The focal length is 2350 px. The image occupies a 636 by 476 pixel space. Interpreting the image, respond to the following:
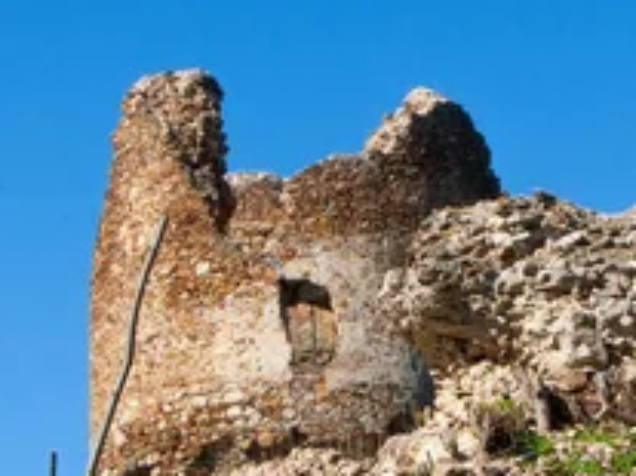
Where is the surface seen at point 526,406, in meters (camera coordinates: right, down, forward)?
(1.49, 1.21, 16.78)

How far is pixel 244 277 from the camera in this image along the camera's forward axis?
21765 mm

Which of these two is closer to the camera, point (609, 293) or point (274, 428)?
point (609, 293)

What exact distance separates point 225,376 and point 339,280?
151 centimetres

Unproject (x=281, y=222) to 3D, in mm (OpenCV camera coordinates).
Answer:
(-345, -145, 22196)

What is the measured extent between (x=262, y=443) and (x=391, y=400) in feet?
4.54

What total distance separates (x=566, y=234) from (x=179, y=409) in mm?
5089

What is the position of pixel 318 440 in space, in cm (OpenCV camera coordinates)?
(0, 181, 2099)

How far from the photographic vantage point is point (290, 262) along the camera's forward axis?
22.0 meters

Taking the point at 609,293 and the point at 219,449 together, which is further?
the point at 219,449

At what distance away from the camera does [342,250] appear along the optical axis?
22.1 m

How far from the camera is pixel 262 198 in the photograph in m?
22.3

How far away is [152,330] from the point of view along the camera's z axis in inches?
850

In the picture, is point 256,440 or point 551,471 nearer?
point 551,471

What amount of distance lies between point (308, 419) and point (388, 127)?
324 cm

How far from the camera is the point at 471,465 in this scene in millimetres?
16110

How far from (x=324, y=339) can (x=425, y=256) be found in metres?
4.37

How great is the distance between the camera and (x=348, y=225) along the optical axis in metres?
22.3

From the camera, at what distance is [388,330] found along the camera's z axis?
21.9m

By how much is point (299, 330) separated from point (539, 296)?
16.3ft

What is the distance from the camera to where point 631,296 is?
661 inches
